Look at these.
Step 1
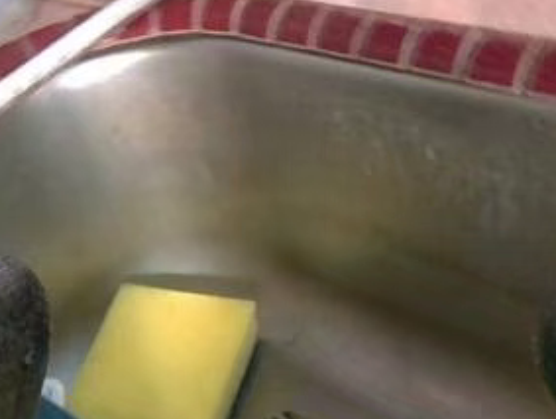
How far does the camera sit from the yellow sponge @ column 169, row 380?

approximately 33.2cm

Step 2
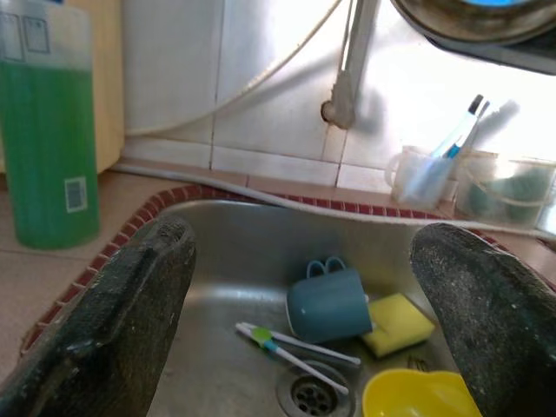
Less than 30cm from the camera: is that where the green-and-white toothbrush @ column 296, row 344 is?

no

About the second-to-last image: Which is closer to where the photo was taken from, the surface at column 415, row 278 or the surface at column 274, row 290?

the surface at column 415, row 278

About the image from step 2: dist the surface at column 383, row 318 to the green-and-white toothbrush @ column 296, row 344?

approximately 12.5cm

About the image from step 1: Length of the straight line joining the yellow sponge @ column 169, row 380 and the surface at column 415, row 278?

approximately 11.1cm

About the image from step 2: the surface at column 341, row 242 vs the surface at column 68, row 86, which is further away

the surface at column 341, row 242

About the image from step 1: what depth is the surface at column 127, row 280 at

approximately 37.0cm

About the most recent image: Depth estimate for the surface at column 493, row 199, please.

approximately 43.9cm

